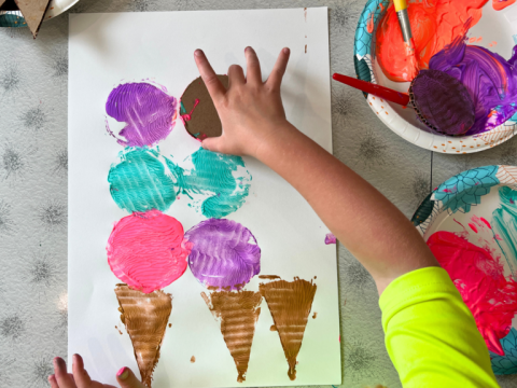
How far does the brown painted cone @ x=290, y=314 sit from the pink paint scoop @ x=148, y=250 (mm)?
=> 171 mm
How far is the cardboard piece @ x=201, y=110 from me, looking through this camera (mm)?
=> 501 mm
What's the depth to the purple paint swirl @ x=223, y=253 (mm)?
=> 495 mm
